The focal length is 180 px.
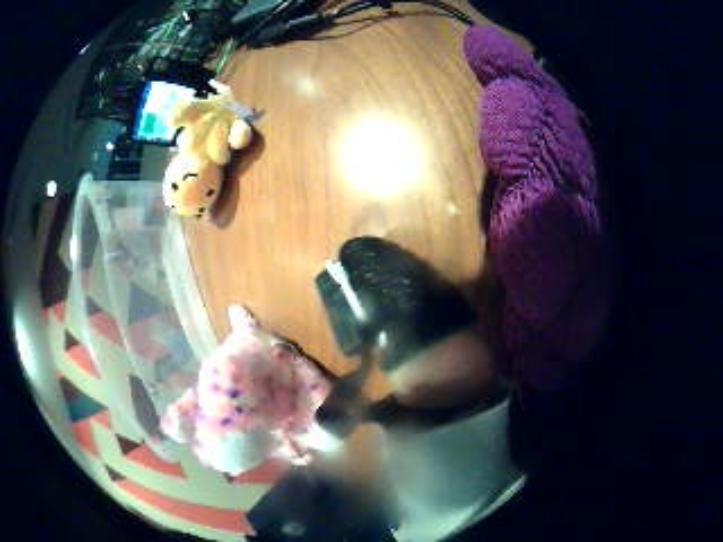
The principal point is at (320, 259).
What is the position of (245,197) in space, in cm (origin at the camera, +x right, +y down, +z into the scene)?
(-6.7, -5.5, 14.3)

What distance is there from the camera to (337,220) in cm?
10.1

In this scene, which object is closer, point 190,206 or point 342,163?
point 342,163

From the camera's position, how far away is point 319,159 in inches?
3.93

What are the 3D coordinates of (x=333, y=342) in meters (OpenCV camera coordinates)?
(0.009, 0.060, 0.120)

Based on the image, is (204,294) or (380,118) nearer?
(380,118)

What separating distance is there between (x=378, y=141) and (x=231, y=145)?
0.375 ft

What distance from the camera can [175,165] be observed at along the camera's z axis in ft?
0.349

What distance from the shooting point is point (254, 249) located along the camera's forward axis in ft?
0.480

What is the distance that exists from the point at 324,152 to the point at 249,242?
0.319ft

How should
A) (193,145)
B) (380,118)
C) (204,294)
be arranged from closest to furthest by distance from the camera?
(380,118), (193,145), (204,294)

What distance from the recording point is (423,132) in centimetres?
6.7

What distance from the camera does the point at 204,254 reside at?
20.8 centimetres

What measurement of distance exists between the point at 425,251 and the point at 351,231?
1.64 inches

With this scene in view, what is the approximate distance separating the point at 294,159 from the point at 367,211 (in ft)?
0.206

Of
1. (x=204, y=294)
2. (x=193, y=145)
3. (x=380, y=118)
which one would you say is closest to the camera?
(x=380, y=118)

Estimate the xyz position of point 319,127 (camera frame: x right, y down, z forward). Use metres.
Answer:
(-0.001, -0.084, 0.095)

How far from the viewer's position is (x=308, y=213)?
0.365 ft

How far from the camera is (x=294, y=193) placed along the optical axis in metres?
0.114

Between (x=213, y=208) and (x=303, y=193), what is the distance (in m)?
0.130

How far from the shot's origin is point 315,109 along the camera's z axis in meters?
0.093

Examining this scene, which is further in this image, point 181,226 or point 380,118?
point 181,226

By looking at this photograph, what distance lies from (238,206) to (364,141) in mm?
122
